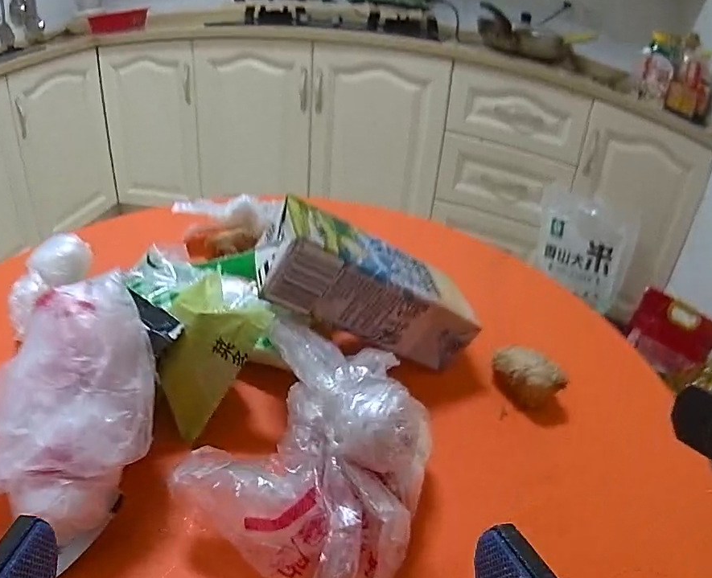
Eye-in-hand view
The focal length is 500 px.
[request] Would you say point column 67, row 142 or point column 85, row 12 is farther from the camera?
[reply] point column 85, row 12
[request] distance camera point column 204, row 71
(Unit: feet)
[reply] 5.3 ft
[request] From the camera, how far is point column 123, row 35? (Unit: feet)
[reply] 5.2 ft
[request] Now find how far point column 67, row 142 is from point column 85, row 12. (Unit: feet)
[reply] 3.0 ft
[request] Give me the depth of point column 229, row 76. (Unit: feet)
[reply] 5.3 ft
